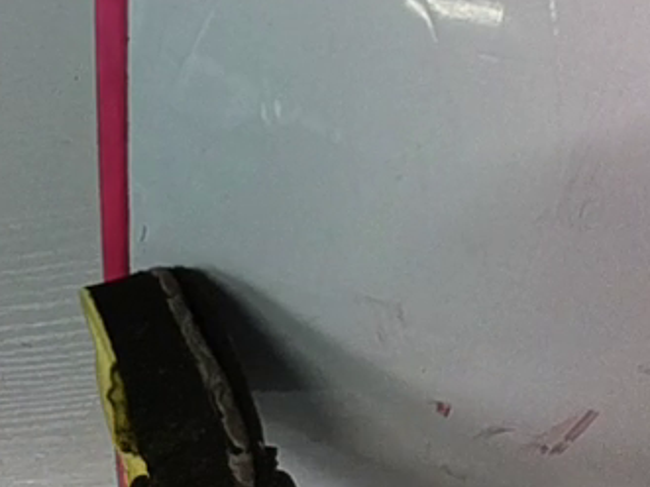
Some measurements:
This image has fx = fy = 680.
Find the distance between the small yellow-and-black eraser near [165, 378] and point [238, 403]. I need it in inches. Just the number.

0.5

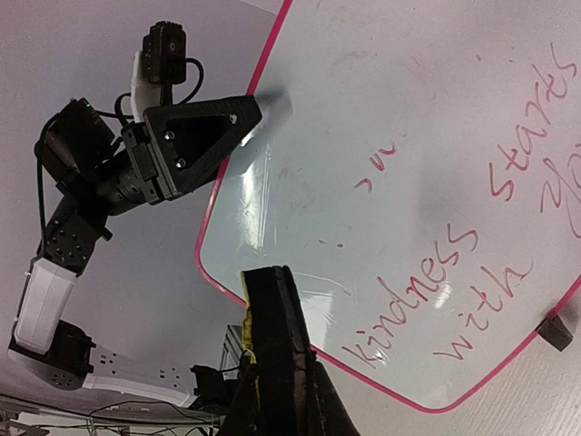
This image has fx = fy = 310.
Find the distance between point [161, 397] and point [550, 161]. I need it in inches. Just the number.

22.9

